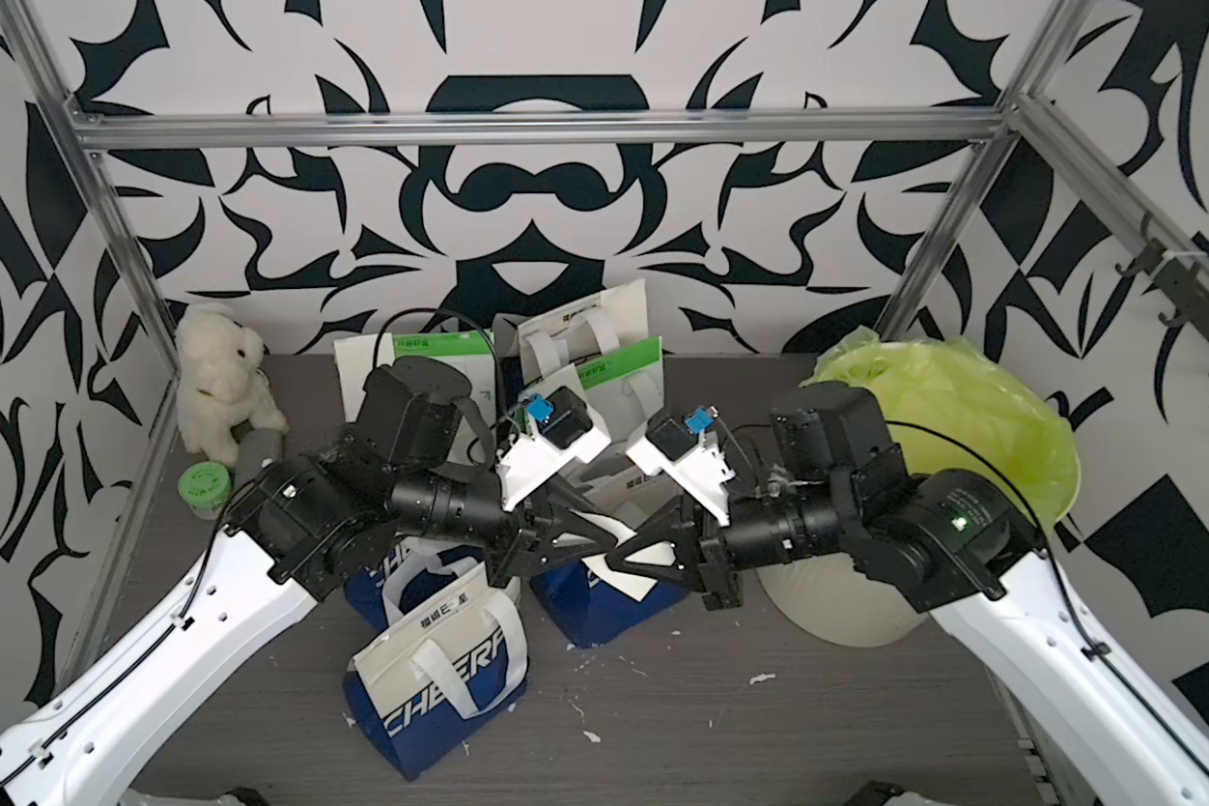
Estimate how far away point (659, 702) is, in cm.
87.9
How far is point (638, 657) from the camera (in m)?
0.906
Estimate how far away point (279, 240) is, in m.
1.114
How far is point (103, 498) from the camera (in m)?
1.040
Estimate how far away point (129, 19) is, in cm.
87.1
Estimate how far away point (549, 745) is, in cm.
84.5
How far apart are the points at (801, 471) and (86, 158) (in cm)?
97.1
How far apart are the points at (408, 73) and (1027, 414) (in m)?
0.812
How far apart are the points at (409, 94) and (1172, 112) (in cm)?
82.9
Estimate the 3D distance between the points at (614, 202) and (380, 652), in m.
0.734
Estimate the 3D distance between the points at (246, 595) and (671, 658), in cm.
64.0
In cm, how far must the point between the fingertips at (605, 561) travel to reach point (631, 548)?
3.0
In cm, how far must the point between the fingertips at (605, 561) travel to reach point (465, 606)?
16.5
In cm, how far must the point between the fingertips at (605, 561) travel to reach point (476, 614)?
17.2
